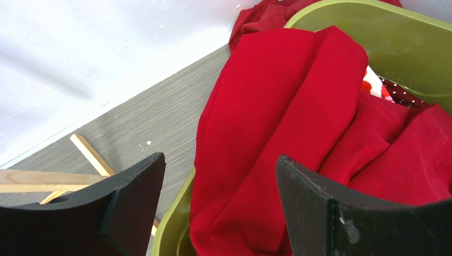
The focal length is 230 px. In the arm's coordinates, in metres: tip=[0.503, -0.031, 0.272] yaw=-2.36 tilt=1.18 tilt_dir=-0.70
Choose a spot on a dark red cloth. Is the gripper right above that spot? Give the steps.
Dark red cloth: pixel (286, 108)
Spot straight below the gripper: (233, 170)
Error right in the picture: about 0.050 m
Error up in the picture: about 0.056 m
Picture right, in the arm's axes = (cos(yaw), sin(yaw)) = (cos(-2.36), sin(-2.36)) = (-0.710, -0.704)
Picture up, in the arm's axes = (-sin(yaw), cos(yaw)) = (0.704, -0.710)
Move = error right * picture right + error up * picture up = 0.050 * (-0.710, -0.704) + 0.056 * (0.704, -0.710) = (0.004, -0.075) m
Goal = tip + move = (0.503, -0.031) + (0.004, -0.075) = (0.507, -0.106) m
Length of the move = sqrt(0.004^2 + (-0.075)^2) = 0.075 m
Lined up (within 0.02 m)? 0.075 >= 0.02, so no
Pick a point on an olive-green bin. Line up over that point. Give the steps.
Olive-green bin: pixel (404, 38)
Spot straight below the gripper: (233, 170)
Error right in the picture: about 0.192 m
Error up in the picture: about 0.151 m
Picture right, in the arm's axes = (cos(yaw), sin(yaw)) = (cos(-2.36), sin(-2.36)) = (-0.710, -0.704)
Picture up, in the arm's axes = (-sin(yaw), cos(yaw)) = (0.704, -0.710)
Move = error right * picture right + error up * picture up = 0.192 * (-0.710, -0.704) + 0.151 * (0.704, -0.710) = (-0.030, -0.242) m
Goal = tip + move = (0.503, -0.031) + (-0.030, -0.242) = (0.473, -0.273) m
Length of the move = sqrt((-0.030)^2 + (-0.242)^2) = 0.244 m
Lined up to begin with (within 0.02 m)? 0.244 >= 0.02, so no
